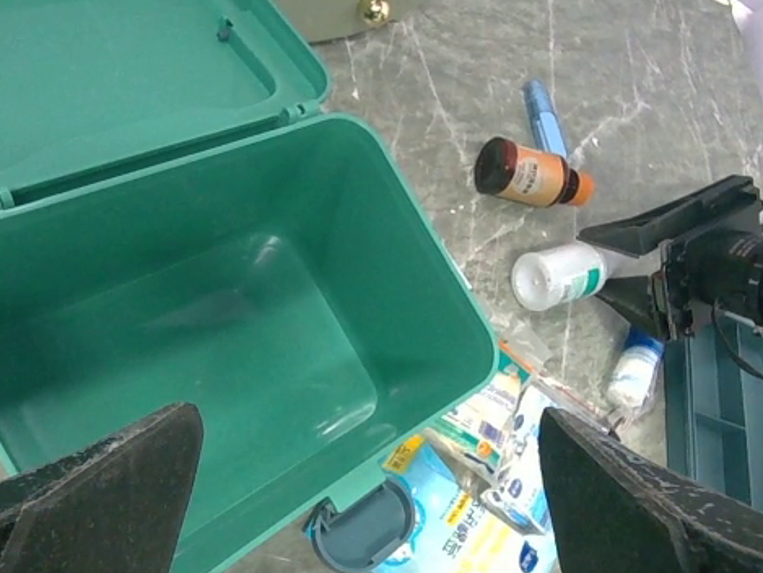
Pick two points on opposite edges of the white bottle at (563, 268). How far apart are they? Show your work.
Actual size ≈ 4.2 cm
Opposite edges: (559, 248), (571, 301)
Size in the image = √((571 − 559)² + (301 − 248)²) = 54 px
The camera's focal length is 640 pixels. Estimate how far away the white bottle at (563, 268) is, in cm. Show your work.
Depth = focal length × actual size / size in the image = 640 × 4.2 / 54 = 49.8 cm
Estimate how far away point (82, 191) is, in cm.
24.6
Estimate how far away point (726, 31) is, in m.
0.82
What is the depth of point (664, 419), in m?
0.55
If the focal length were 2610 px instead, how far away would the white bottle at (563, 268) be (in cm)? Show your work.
Depth = focal length × actual size / size in the image = 2610 × 4.2 / 54 = 203.0 cm
